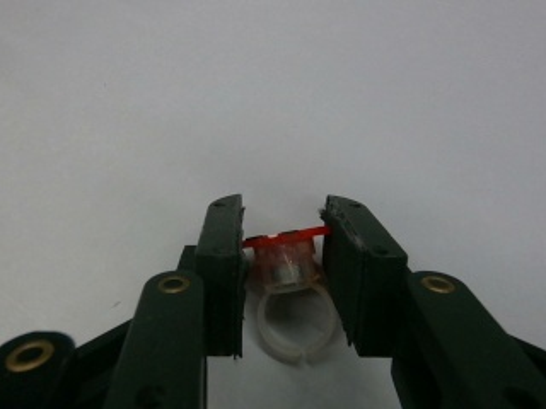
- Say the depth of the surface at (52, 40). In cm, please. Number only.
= 15.9
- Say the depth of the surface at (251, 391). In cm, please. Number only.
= 9.3
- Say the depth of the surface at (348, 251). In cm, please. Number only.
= 7.6
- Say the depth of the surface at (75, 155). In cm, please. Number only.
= 12.7
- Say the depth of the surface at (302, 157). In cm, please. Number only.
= 13.0
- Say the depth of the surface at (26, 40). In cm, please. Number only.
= 15.8
